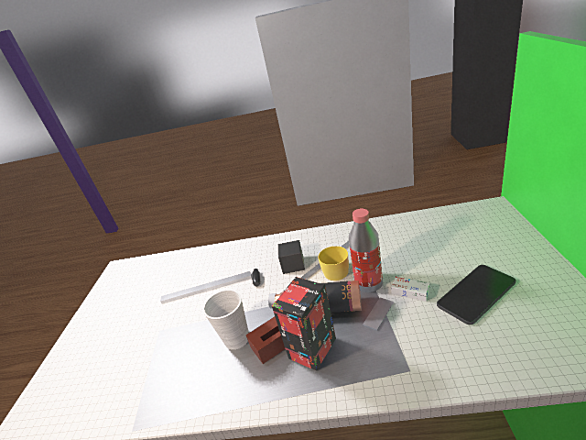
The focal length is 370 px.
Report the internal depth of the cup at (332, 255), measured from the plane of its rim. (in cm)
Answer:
4.7
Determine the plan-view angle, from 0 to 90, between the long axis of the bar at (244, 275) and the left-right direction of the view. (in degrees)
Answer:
11
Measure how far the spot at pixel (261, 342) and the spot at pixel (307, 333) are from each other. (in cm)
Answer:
11.8
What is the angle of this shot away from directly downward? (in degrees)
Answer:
58
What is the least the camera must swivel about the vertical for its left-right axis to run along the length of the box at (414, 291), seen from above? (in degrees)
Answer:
30
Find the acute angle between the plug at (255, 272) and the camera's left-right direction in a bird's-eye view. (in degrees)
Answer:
83
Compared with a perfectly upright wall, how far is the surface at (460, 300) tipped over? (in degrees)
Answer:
90
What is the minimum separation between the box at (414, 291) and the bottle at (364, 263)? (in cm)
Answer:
2.5
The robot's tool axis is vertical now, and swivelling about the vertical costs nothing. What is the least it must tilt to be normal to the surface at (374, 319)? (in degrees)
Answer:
0
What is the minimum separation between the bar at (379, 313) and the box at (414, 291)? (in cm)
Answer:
2.1
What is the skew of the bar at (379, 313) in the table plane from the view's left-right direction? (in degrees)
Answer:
54
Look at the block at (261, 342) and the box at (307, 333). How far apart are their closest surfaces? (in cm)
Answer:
0.8
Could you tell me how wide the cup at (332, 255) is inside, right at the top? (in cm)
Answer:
6.3
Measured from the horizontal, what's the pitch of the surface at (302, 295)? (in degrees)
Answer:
0
